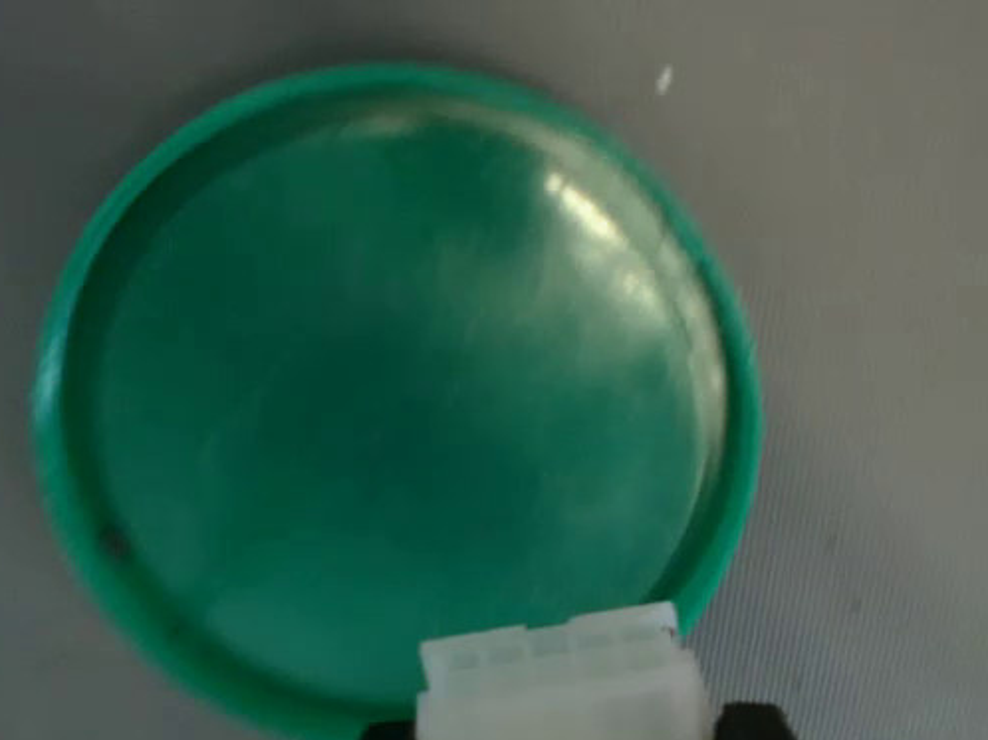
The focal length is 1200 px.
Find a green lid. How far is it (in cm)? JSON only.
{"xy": [395, 397], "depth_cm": 15.7}
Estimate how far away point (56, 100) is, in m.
0.14
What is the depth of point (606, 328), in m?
0.15
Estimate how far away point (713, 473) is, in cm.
16.4
